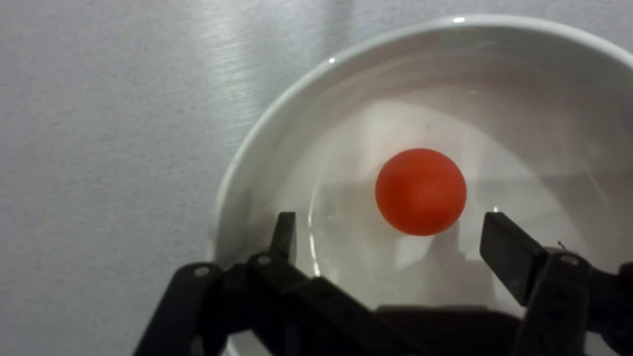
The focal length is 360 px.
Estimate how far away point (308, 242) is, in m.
0.190
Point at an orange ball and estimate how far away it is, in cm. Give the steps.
Location: (420, 192)
Edge pixels: (374, 192), (467, 192)
Apparent span = 467 - 374 = 93 px
True span ~ 4.1 cm
Distance from the camera = focal length * true span / apparent span = 360 * 4.1 / 93 = 15.9 cm
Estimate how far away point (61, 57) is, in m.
0.196
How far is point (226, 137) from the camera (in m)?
0.201
